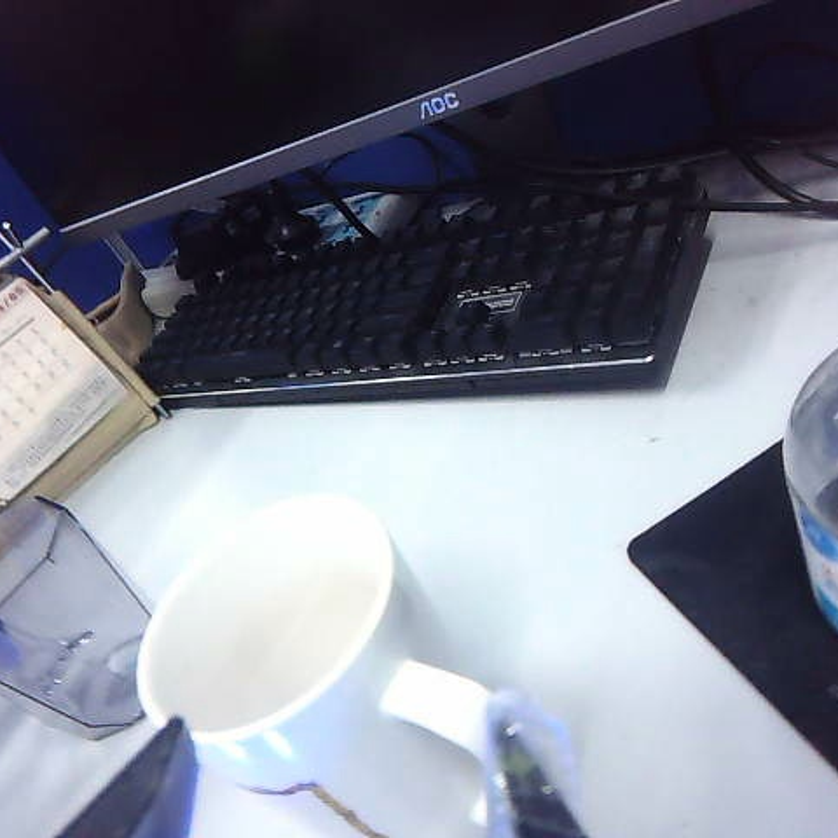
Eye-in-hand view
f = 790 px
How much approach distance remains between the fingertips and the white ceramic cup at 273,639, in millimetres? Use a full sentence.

Measured along the approach axis, the fingertips are short of the white ceramic cup at 273,639 by 127 mm.

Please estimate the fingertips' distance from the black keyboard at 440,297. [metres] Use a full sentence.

The gap from the gripper tips to the black keyboard at 440,297 is around 0.41 m.

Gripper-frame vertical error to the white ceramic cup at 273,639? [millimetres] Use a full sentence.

The gripper's vertical error to the white ceramic cup at 273,639, expressed in its own frame, is 124 mm down.

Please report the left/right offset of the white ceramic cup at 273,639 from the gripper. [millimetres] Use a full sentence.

With respect to the gripper tips, the lateral displacement of the white ceramic cup at 273,639 is 41 mm left.

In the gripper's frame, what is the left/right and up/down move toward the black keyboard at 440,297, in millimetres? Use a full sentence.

In the end effector's frame, pointing the fingers straight at the black keyboard at 440,297 calls for a shift of 18 mm right and 110 mm down.

